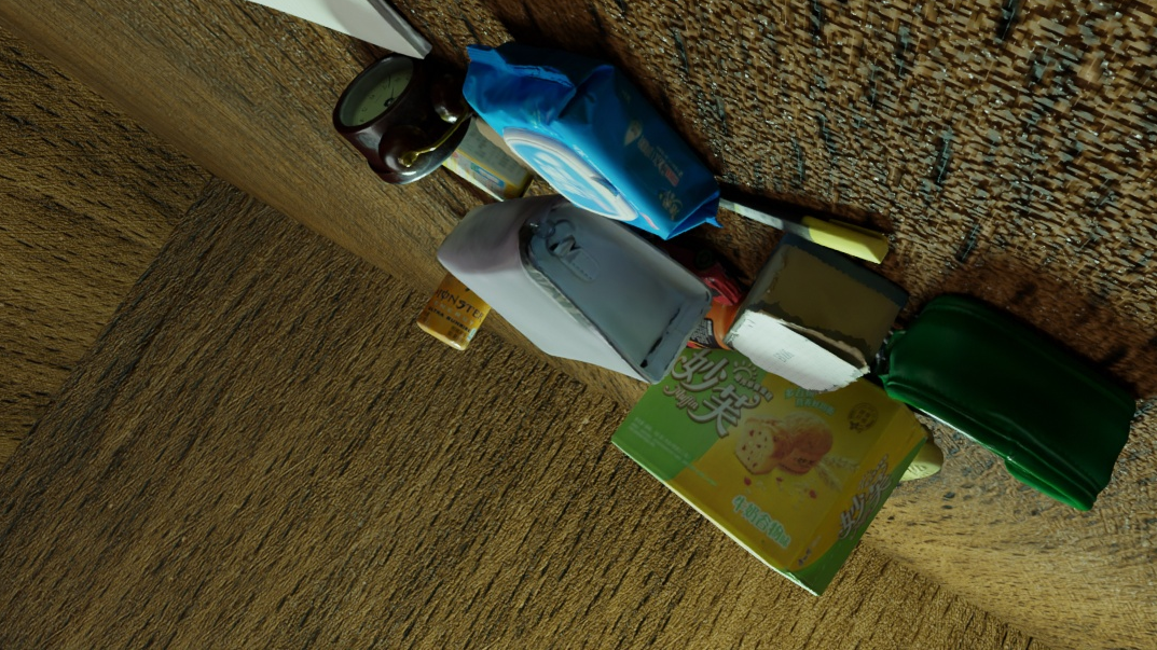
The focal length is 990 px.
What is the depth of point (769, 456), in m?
0.77
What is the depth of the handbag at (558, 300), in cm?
74.1
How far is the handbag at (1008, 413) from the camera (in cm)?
56.5
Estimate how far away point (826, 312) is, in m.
0.62
